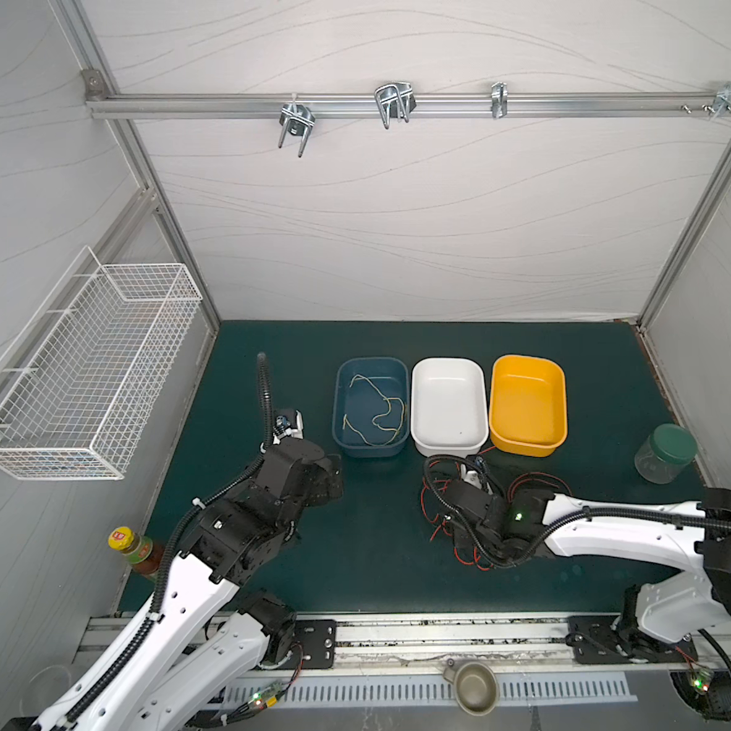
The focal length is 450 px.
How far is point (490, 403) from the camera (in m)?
0.992
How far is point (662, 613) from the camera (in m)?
0.598
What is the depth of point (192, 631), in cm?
45.4
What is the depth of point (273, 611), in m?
0.664
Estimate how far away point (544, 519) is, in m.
0.570
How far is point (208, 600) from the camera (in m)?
0.449
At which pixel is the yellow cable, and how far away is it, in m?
(387, 399), 1.067 m
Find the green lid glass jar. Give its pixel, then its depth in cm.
(658, 460), 88.1 cm
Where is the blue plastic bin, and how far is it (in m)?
(370, 403), 1.066 m
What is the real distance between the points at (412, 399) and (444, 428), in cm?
10.2
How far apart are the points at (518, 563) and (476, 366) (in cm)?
55.4
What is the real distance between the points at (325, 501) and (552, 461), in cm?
52.6
